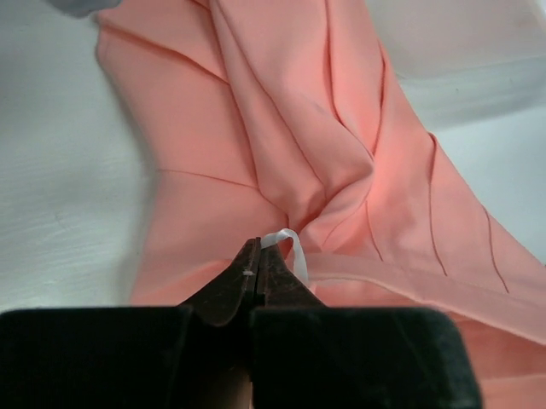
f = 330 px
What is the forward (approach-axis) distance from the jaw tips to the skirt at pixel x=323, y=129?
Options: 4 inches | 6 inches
4 inches

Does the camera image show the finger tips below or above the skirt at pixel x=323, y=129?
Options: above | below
below

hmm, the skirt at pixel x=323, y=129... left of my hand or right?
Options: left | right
right

